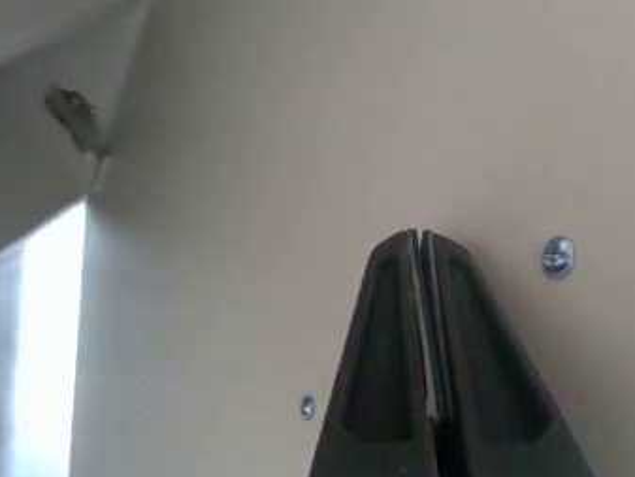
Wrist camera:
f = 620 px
Say the depth of point (125, 32). around 49.9 cm
What's the distance to point (115, 49) from the camera position? around 51.3 cm
Depth to point (110, 102), please. around 55.1 cm
Which is closest to the camera between point (2, 310) and point (98, 132)? point (98, 132)
camera to point (63, 272) distance pls around 72.9 cm
Tell me the distance between the camera and point (6, 347). around 66.5 cm
